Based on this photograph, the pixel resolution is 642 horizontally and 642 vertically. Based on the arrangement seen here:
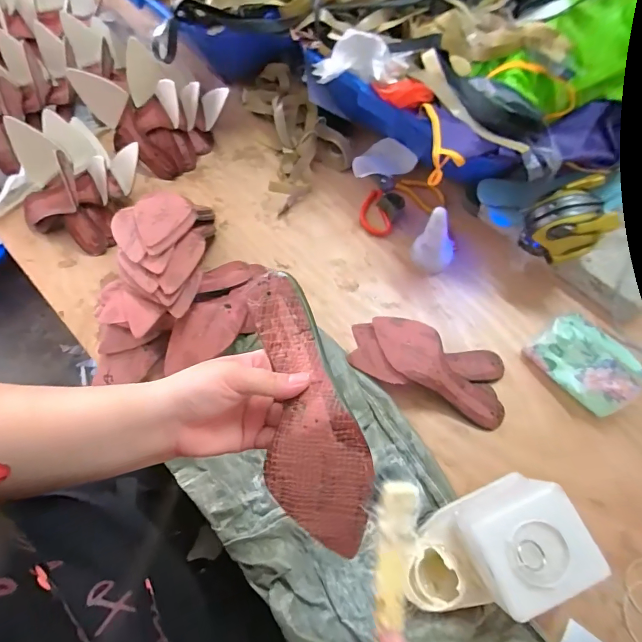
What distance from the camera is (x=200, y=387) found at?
30.1 centimetres

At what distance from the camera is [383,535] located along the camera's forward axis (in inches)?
10.03

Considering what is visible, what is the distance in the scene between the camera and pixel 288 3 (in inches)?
27.50

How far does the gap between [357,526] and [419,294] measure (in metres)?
0.454

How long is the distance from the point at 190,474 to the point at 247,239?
40.5 cm

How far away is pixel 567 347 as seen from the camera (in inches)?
23.28

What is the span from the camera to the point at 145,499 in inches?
22.54

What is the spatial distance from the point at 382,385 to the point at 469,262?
27.3 centimetres

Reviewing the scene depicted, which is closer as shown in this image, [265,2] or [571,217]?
[571,217]

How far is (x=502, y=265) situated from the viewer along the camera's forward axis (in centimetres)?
71.4

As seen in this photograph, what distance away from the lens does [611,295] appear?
635mm

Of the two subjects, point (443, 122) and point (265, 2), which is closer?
point (443, 122)

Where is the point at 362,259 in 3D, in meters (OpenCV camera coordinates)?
(0.074, -0.108, 0.739)

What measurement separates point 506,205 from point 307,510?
607mm

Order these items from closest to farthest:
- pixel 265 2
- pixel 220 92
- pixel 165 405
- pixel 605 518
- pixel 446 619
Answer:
pixel 165 405, pixel 446 619, pixel 605 518, pixel 265 2, pixel 220 92

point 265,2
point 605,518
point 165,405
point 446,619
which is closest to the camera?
point 165,405

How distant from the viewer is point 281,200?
772mm

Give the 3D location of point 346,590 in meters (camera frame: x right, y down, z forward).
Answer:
(0.031, 0.333, 0.515)

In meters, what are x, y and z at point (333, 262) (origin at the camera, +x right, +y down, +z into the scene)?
(0.022, -0.104, 0.739)

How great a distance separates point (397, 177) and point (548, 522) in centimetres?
60.1

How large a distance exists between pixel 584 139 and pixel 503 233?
18.5 cm

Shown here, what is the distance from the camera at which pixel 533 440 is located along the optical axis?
0.607 meters

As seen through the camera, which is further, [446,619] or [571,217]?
[571,217]
